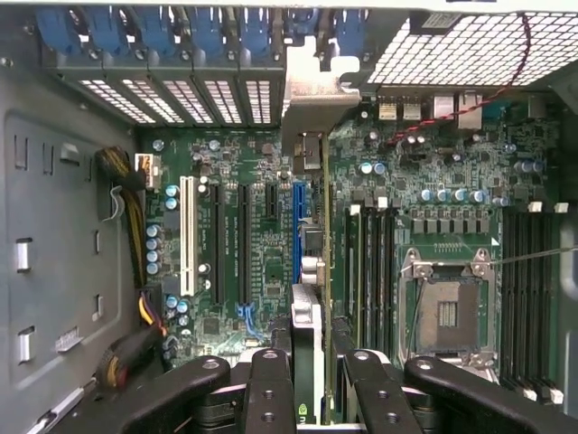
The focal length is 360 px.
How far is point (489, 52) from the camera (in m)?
0.182
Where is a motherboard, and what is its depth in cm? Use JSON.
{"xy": [432, 208], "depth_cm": 27.2}
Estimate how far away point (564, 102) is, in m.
0.256
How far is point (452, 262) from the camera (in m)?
0.271
